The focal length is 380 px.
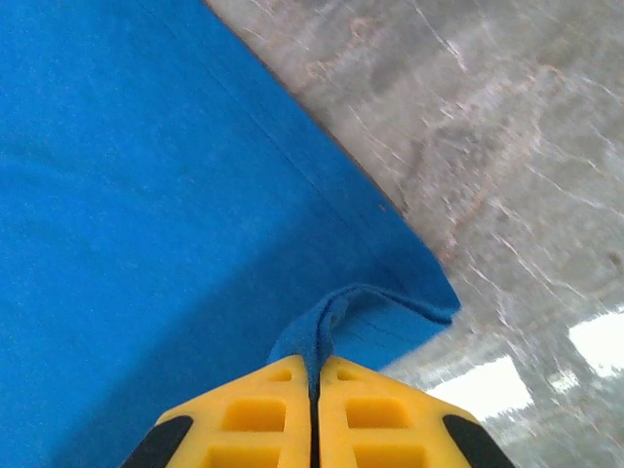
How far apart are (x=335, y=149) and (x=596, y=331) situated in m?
0.117

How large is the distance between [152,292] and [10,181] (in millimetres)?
106

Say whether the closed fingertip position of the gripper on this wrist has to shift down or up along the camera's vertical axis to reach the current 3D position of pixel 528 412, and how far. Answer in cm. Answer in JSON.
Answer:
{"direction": "down", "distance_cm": 3.6}

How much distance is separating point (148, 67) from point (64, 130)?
6.1 cm

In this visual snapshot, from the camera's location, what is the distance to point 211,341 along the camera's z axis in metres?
0.189

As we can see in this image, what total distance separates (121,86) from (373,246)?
13.9 centimetres

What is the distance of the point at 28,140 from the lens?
7.97 inches

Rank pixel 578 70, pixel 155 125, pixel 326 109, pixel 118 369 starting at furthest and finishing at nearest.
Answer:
pixel 118 369 > pixel 155 125 > pixel 326 109 > pixel 578 70

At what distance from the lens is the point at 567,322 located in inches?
5.45

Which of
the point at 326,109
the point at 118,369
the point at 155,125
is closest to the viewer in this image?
the point at 326,109

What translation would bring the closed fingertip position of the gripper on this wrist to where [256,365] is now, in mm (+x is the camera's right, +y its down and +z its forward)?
(-29, 30, 90)

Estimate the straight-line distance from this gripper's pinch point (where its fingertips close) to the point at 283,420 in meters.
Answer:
0.024

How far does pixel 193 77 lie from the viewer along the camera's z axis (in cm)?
16.6

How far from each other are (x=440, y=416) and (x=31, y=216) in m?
0.239

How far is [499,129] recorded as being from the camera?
13.4 cm

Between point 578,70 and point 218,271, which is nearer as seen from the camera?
point 578,70

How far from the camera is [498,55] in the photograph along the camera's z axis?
130 millimetres

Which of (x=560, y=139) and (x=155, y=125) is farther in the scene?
(x=155, y=125)

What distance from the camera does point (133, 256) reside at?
0.641 ft

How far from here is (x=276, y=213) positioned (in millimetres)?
166

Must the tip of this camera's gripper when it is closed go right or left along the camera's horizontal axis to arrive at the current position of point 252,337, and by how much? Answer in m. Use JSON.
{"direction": "left", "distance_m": 0.031}

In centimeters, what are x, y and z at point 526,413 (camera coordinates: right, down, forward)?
(8.3, 7.2, 14.9)

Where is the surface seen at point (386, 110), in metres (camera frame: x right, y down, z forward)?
(0.027, -0.046, 0.146)

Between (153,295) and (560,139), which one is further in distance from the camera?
(153,295)

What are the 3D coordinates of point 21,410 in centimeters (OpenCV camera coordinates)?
(-18.9, 11.6, 24.3)

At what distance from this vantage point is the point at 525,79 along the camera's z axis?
129 millimetres

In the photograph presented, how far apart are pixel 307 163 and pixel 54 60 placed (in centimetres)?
14.3
